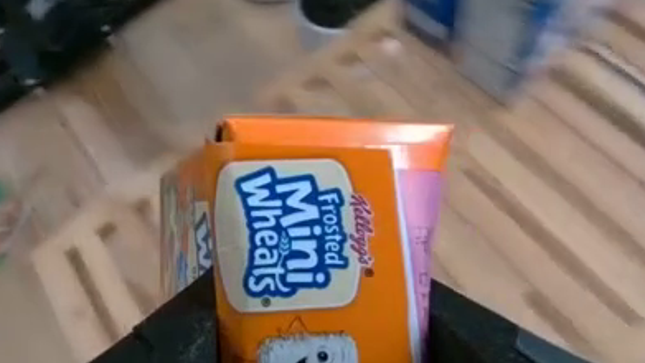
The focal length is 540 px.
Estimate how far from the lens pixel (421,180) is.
about 0.090 meters
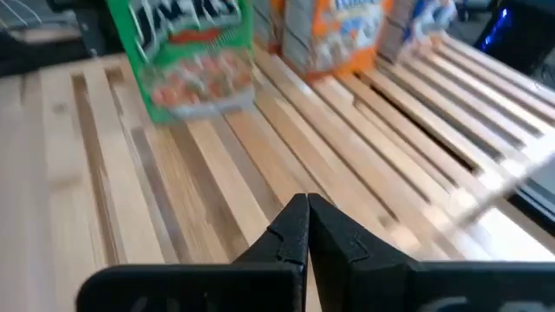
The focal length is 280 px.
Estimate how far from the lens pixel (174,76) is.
about 0.176 meters
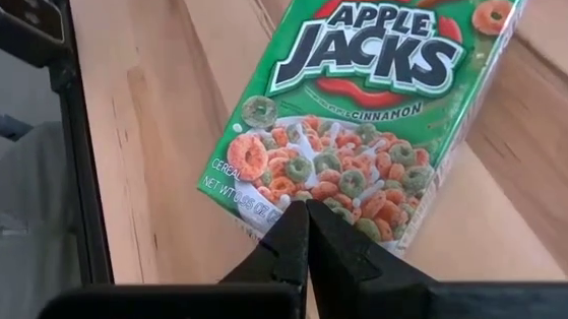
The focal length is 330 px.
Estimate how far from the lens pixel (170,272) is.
about 0.148 meters
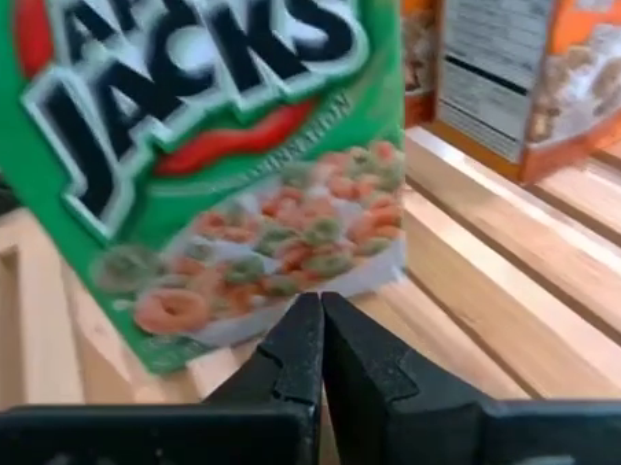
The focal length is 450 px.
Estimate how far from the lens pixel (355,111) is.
about 0.088 meters
